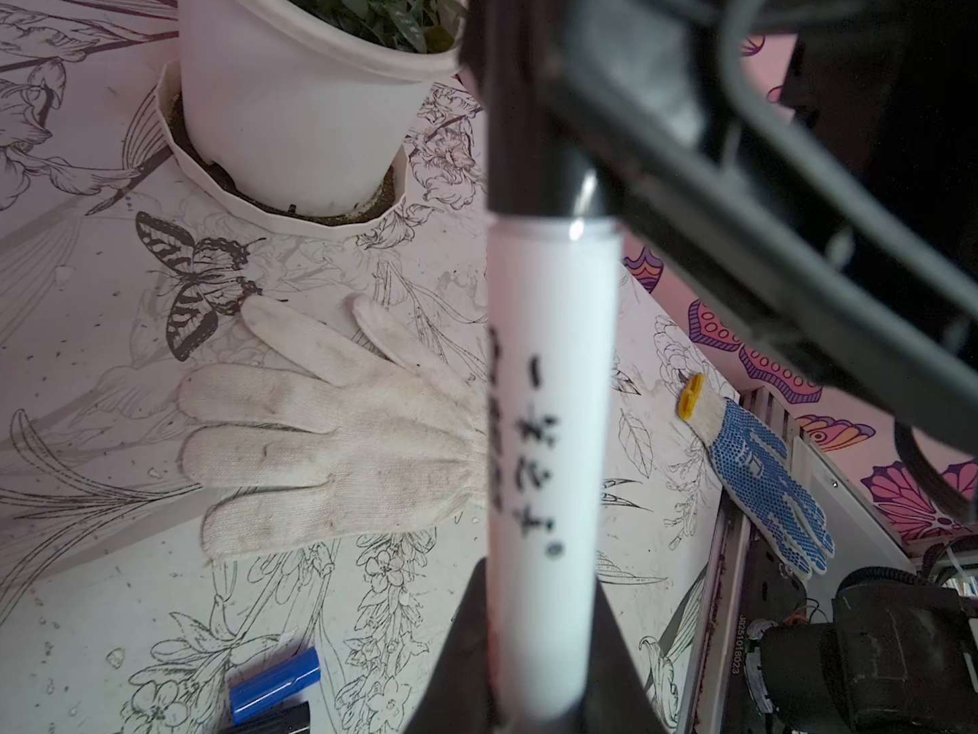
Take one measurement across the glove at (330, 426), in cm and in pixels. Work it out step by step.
Real span ≈ 12.2 cm
Opposite edges: (313, 320), (348, 534)
Span in pixels = √((348 − 313)² + (534 − 320)²) = 217 px
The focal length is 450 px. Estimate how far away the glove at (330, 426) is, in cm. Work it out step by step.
Depth = focal length × real span / span in pixels = 450 × 12.2 / 217 = 25.3 cm
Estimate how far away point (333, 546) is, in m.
0.242
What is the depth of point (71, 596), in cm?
18.3
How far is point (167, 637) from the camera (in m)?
0.193
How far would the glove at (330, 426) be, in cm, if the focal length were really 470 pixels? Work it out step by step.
Depth = focal length × real span / span in pixels = 470 × 12.2 / 217 = 26.4 cm
